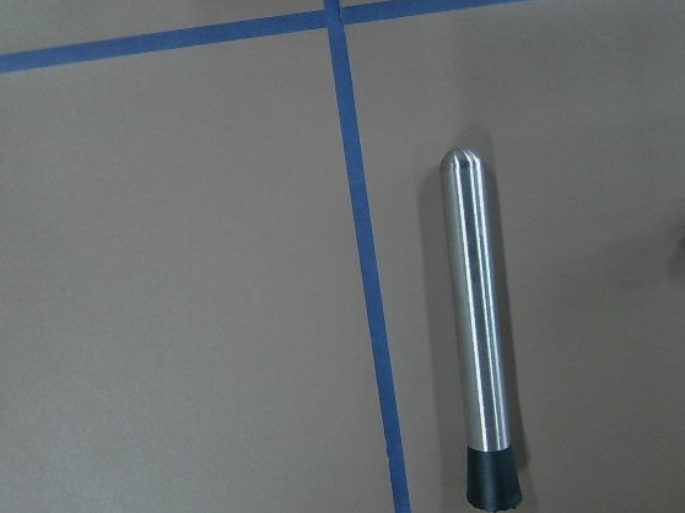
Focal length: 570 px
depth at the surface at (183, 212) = 32.9 centimetres
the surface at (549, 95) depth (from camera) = 33.5 centimetres
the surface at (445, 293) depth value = 34.2 centimetres
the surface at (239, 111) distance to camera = 32.6 centimetres
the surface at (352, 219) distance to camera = 33.5 centimetres
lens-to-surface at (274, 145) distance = 32.9 centimetres
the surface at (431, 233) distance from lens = 33.8 centimetres
